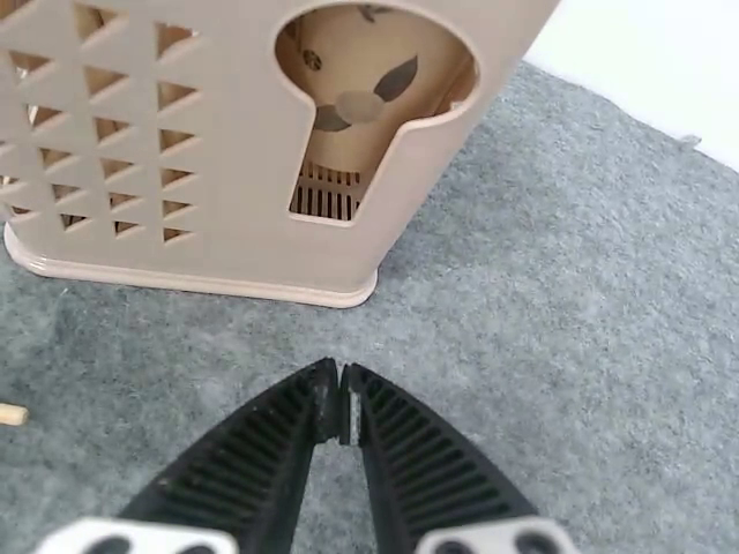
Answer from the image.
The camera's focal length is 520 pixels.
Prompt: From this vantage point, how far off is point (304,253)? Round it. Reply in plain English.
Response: Close to 19 cm.

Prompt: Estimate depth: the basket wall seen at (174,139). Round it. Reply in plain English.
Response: 15 cm, roughly.

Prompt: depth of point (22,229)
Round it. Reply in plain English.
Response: Around 17 cm.

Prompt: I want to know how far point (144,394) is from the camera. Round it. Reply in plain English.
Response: Estimated at 18 cm.

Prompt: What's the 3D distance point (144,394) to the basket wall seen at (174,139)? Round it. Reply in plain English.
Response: roughly 9 cm

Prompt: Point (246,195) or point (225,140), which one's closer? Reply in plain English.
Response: That's point (225,140).

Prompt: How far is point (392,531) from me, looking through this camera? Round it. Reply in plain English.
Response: That's 8 cm.

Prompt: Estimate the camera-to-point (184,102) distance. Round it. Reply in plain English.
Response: I'd say 13 cm.

